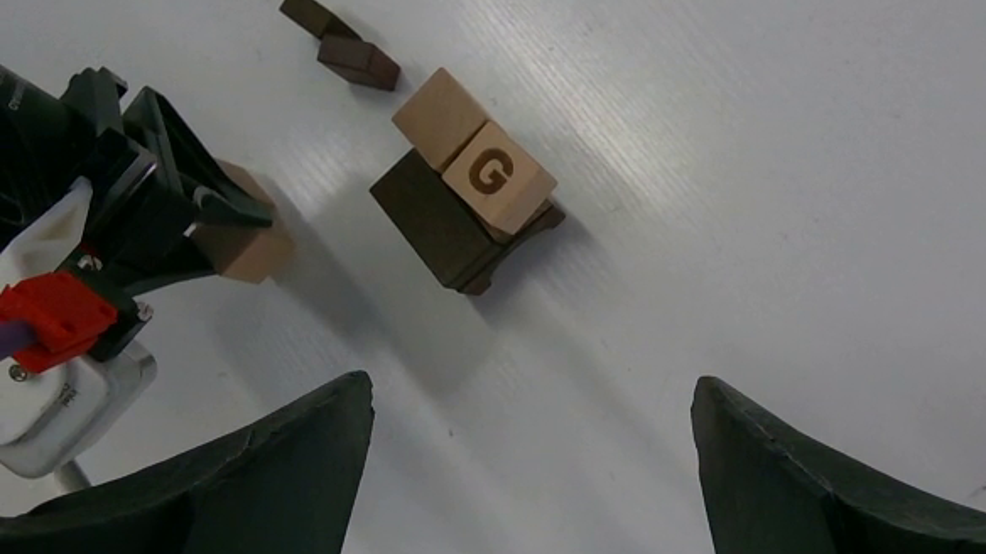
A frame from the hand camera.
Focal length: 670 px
Query: Should a hand pushing the light tan block at (441, 117) toward the gripper rest on its right side, camera's view?
Result: No.
Query: If a perception system reported the light tan block at (441, 117)'s side relative to the gripper in the camera view without error, which side would it report, left or right?
Result: Left.
